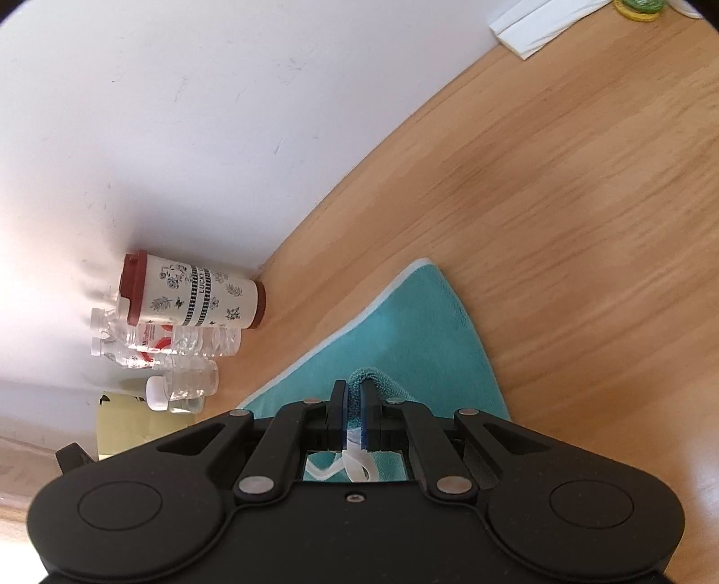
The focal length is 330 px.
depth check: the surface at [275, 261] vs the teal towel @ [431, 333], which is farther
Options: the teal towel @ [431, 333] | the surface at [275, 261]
the surface at [275, 261]
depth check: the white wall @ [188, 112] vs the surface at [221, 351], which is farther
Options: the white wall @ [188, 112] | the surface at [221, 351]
the surface at [221, 351]
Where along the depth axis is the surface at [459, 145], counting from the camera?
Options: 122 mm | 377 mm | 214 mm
214 mm
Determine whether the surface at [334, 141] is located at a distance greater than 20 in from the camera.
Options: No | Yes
No
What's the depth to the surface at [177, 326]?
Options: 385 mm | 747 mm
385 mm
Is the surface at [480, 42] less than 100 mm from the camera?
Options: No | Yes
No
